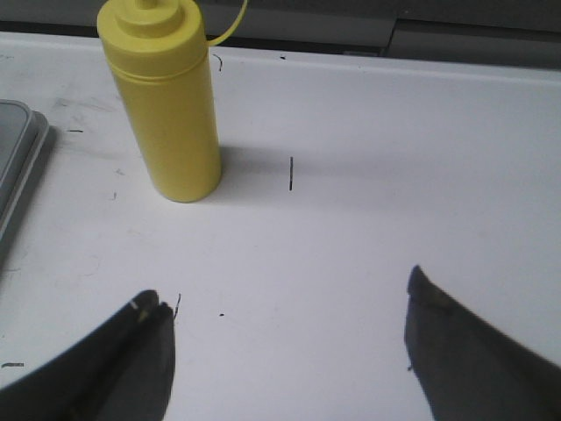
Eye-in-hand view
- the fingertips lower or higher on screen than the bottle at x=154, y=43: lower
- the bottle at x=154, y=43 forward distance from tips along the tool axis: 15.7 cm
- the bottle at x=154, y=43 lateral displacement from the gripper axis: 7.2 cm to the left
